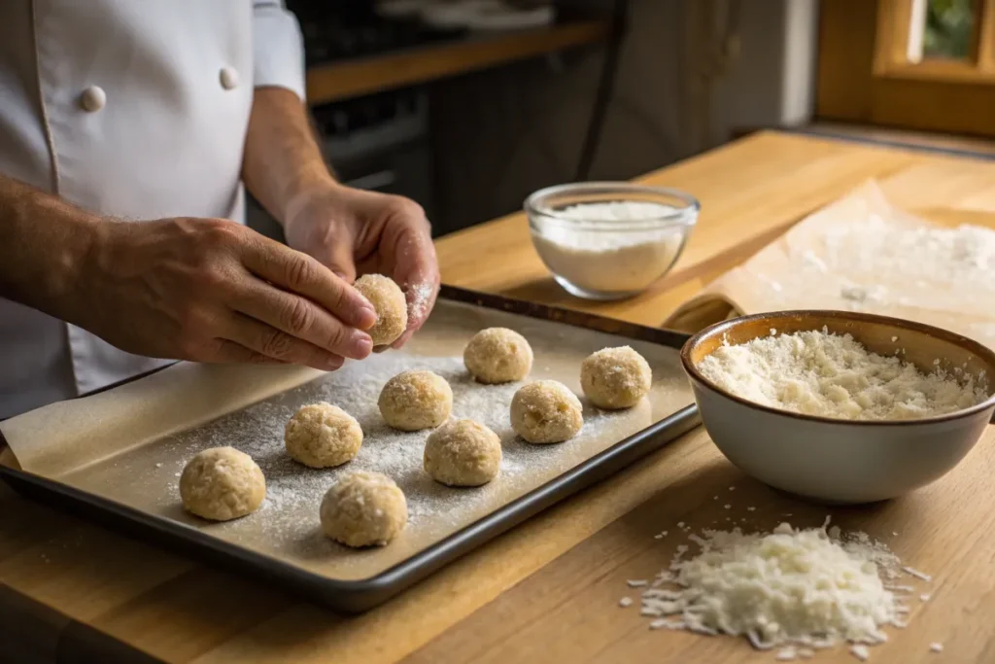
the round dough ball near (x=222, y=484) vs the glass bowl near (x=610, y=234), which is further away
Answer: The glass bowl is the farther one.
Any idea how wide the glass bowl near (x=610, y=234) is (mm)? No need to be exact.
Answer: Around 108 millimeters, I'd say.
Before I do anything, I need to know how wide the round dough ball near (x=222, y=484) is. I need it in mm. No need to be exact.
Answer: It's about 44 millimeters across.
